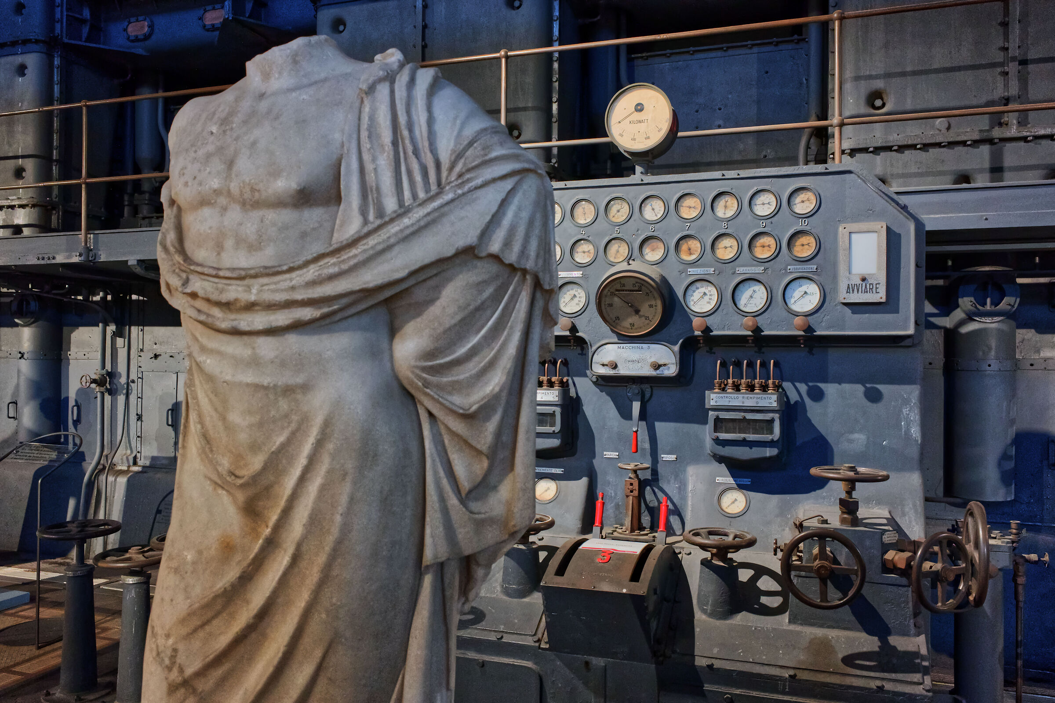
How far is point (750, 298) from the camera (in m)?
3.162
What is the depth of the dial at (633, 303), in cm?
327.0
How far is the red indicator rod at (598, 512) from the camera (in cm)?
370.0
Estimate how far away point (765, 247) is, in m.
3.674
